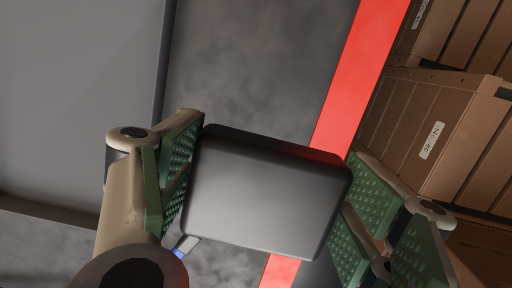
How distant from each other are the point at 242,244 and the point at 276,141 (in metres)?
0.058

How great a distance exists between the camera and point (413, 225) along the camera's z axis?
79 mm

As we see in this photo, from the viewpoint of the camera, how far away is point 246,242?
0.426 feet

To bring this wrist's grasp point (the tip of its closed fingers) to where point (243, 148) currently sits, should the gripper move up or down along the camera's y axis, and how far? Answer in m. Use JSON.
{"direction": "up", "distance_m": 0.018}

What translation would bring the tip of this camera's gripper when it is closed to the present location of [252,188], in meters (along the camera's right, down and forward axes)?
(-0.007, 0.001, -0.009)

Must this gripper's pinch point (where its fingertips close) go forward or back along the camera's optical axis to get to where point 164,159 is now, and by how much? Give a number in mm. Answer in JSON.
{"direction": "back", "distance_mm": 40}

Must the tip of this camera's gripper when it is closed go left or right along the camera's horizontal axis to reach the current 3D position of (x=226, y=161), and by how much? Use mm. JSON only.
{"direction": "left", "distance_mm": 19}

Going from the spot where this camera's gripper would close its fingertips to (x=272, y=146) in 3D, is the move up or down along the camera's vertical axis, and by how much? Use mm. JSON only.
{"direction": "up", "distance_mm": 19}

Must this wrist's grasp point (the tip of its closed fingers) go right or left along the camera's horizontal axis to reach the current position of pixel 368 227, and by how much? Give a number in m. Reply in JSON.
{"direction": "right", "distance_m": 0.041}

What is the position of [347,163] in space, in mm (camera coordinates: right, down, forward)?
(49, 10, 132)

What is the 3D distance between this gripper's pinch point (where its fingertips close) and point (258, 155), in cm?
2.1

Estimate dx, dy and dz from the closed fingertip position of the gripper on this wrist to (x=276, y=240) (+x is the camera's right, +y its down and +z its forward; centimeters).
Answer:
(0.5, 3.0, 0.2)

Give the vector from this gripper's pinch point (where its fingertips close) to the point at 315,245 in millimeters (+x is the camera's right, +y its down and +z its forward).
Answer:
(26, 33, 3)

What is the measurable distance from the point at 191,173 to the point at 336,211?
0.244 ft

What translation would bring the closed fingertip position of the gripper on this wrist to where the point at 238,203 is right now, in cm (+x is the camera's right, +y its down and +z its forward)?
(-1.4, 0.9, -0.6)

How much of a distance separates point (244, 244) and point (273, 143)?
0.056m

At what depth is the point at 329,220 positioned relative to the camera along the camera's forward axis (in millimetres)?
125

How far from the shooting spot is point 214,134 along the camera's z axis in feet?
0.378

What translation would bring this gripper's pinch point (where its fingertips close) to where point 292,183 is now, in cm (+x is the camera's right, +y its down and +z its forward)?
(1.2, -0.1, -1.0)

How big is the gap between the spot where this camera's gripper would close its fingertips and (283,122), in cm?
19.4
